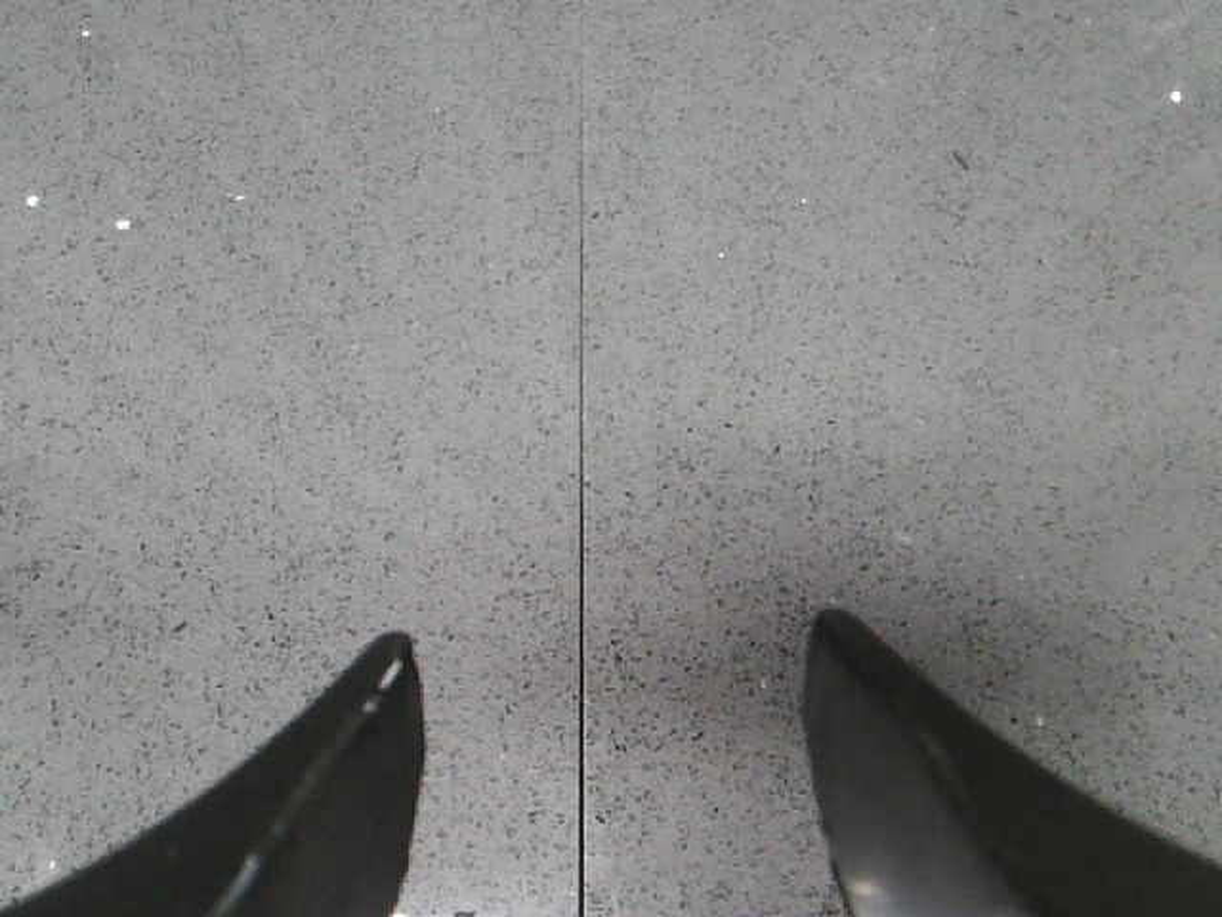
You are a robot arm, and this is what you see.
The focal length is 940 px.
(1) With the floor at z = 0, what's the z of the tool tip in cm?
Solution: 24.0cm.
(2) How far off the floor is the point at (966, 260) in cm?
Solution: 0.0cm.
